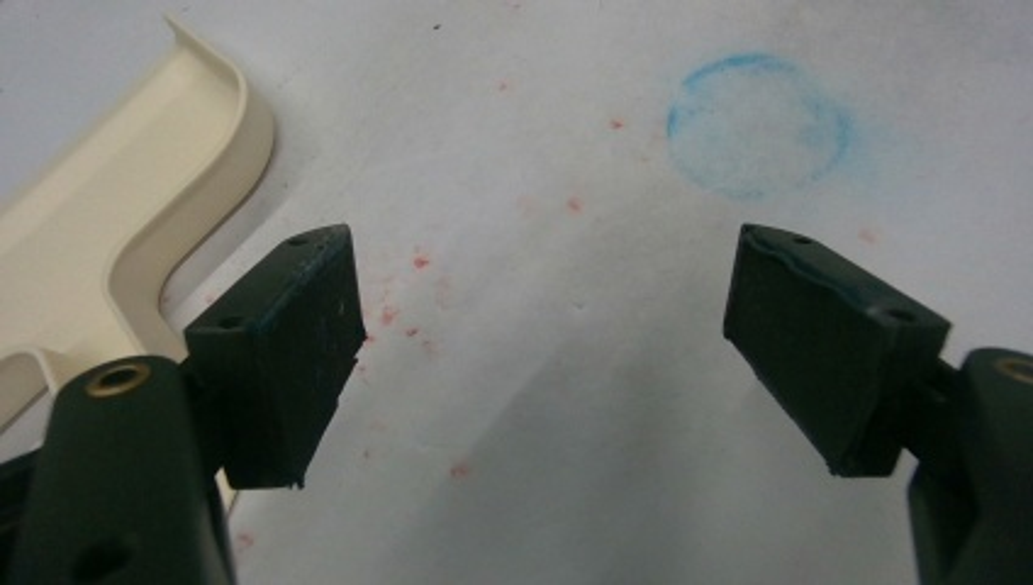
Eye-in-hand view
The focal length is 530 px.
Q1. Could a parallel gripper set to 8 centimeters close around the faint blue chalk circle? Reply YES or NO.
A1. YES

